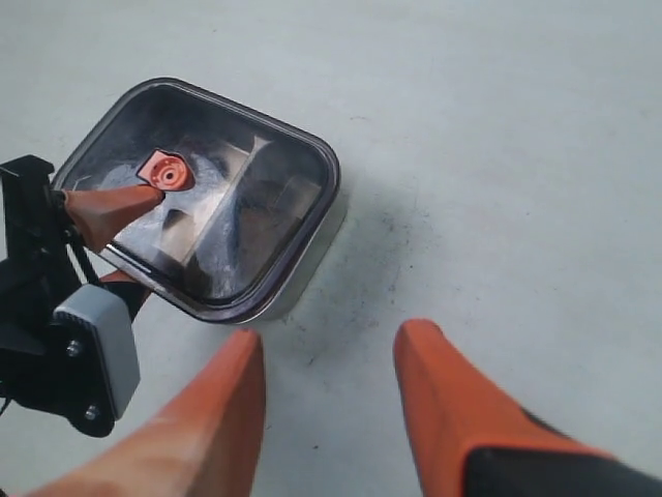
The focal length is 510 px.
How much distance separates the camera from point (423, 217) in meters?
0.406

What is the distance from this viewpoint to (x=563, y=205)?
37.6 cm

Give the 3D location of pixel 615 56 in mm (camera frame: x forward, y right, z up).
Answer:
(404, 225, 133)

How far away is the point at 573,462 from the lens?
0.213 ft

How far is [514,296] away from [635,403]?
0.313 ft

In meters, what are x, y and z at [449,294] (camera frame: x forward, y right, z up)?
(0.379, 0.089, -0.050)

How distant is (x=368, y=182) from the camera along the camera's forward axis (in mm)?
432

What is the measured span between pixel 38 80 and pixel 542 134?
0.563 meters

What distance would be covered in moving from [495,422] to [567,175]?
350mm

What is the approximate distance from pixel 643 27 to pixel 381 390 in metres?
0.349

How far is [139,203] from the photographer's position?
348 mm

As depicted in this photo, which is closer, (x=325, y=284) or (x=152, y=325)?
(x=325, y=284)

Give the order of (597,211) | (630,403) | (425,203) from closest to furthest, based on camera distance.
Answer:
(630,403) → (597,211) → (425,203)

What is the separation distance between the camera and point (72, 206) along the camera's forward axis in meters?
0.296

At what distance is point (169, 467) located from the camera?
66 millimetres

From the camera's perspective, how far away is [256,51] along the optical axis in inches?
20.58

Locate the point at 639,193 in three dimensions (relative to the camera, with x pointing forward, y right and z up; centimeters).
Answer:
(36.4, 21.9, 2.4)

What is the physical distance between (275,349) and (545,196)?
0.238 m

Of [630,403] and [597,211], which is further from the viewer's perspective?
[597,211]

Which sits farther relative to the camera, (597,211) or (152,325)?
(152,325)

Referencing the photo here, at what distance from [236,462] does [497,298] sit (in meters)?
0.309

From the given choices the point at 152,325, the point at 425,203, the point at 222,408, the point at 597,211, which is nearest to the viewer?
the point at 222,408

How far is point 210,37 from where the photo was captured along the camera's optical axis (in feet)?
1.801
